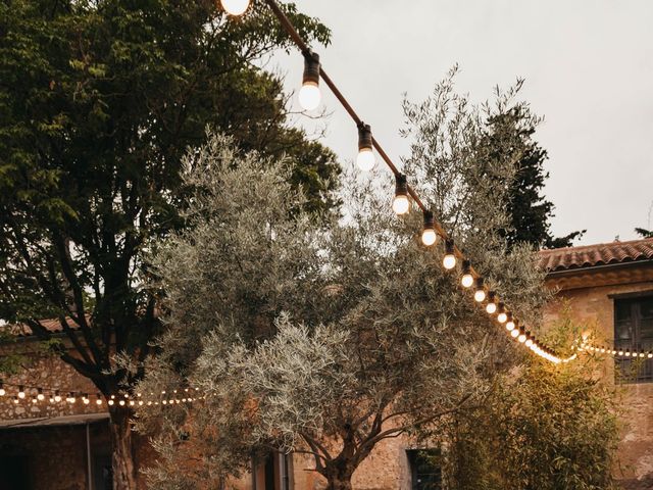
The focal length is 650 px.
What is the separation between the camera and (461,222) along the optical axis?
8.47 meters

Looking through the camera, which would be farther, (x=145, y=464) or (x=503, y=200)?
(x=145, y=464)

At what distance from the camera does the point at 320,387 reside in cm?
703

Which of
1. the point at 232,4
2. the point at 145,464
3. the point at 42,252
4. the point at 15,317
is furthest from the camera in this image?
the point at 145,464

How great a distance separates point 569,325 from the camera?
10.5 metres

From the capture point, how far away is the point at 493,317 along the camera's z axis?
26.4ft

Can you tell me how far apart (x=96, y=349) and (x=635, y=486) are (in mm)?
9475

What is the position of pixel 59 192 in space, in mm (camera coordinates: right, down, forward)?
(-4180, -823, 10172)

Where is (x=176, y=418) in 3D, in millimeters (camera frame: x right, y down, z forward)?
(-2106, 2420, 9086)

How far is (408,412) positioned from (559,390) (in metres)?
3.08

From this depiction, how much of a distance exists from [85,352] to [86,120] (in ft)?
13.2

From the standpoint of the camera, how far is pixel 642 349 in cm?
1138

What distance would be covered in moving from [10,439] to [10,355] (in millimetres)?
6637

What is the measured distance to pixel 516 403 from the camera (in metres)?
9.73

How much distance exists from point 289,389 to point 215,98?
6278mm

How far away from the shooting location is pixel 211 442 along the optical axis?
8367 mm

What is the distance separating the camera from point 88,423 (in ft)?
44.4

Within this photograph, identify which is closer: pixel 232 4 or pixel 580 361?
pixel 232 4

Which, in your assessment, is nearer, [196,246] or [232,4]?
[232,4]

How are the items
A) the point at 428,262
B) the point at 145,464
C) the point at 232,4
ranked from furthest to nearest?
the point at 145,464
the point at 428,262
the point at 232,4

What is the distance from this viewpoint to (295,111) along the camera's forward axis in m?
12.4

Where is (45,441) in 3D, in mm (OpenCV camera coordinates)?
(-6582, 4599, 15203)

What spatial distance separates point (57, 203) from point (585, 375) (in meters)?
8.48
